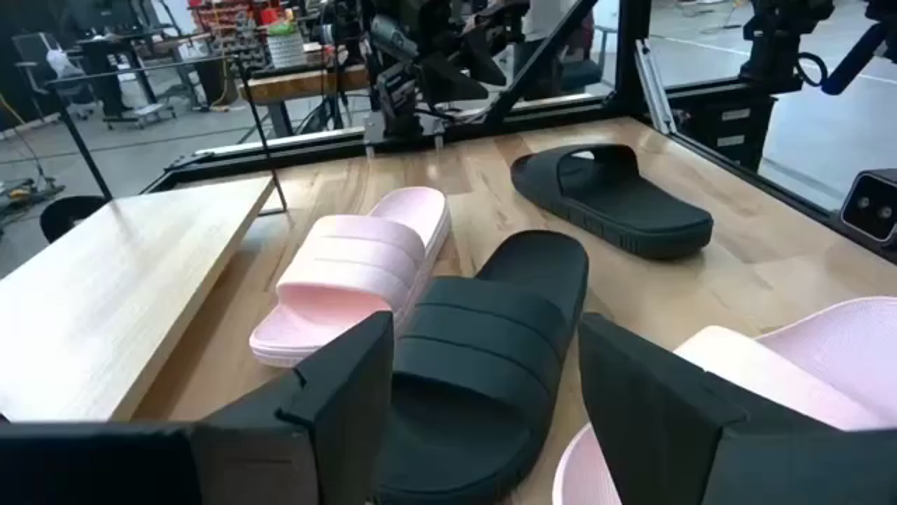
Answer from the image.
Question: How much space is there between your fingertips and the matte black rubber slide @ <481, 348>?
(A) 131 millimetres
(B) 250 millimetres
Answer: A

Question: tcp to the strap @ <487, 296> along the approach axis, how far
(A) 139 millimetres
(B) 468 millimetres
(C) 255 millimetres
(D) 76 millimetres
Answer: A

Question: Determine whether the gripper is lined up with the strap @ <487, 296> to a tolerance of 20 millimetres.
(A) No
(B) Yes
Answer: A

